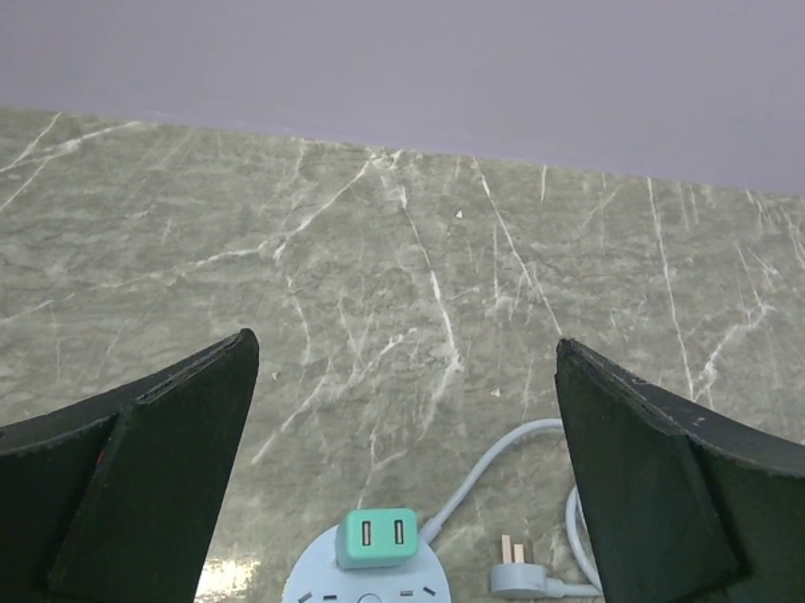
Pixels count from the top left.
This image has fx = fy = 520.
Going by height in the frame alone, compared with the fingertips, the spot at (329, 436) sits lower.
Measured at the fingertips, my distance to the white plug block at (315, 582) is 22.6 cm.
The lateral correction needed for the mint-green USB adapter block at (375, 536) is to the left.
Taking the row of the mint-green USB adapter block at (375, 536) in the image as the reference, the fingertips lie above it.
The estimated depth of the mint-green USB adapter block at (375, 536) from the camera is 28.3 cm.
